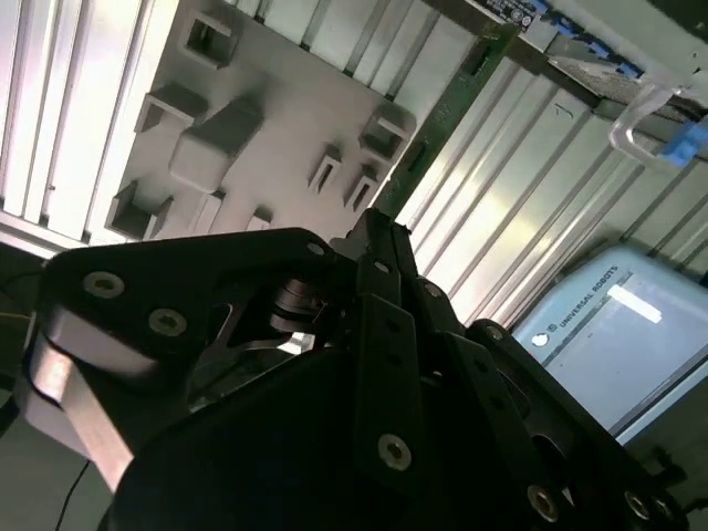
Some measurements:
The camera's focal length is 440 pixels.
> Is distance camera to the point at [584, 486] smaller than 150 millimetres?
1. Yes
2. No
1. Yes
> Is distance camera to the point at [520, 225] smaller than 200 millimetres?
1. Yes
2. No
2. No
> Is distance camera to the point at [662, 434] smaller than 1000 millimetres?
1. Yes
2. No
2. No
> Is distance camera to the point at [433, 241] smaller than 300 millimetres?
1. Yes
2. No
2. No
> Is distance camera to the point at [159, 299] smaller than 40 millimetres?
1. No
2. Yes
1. No
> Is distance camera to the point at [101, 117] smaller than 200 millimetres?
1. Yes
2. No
2. No
